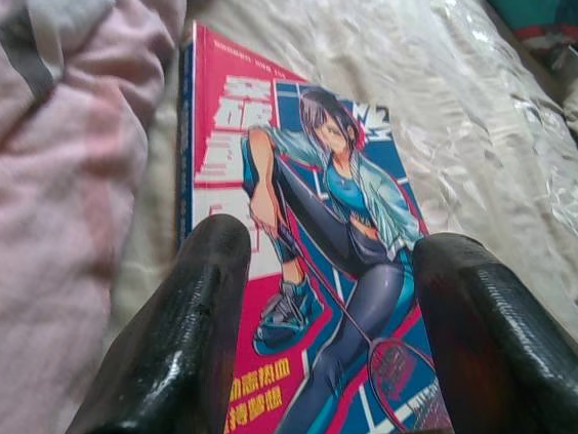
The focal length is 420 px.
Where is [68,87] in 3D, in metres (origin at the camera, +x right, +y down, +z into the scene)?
(-0.079, -0.046, 0.149)

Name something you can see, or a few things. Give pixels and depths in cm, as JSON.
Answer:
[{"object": "manga book", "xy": [300, 275], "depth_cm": 18.4}]

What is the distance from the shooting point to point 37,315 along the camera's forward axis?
11.0 cm

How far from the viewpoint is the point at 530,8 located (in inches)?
32.94

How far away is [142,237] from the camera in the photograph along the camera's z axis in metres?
0.16

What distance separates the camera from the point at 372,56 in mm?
409

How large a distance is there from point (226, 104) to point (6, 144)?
11.2 cm

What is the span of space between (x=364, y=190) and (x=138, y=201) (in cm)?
13.6

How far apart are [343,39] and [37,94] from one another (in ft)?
1.02

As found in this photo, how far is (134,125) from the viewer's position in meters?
0.16

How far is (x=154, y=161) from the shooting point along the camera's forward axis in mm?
175

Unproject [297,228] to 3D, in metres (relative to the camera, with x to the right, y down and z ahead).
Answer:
(0.004, 0.006, 0.198)

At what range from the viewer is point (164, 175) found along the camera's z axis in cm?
17.5

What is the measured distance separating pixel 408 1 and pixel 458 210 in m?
0.40

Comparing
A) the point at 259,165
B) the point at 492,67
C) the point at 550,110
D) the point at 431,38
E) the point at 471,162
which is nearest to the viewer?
the point at 259,165

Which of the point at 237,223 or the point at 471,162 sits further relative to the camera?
the point at 471,162

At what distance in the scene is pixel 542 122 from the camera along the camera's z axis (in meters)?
0.77
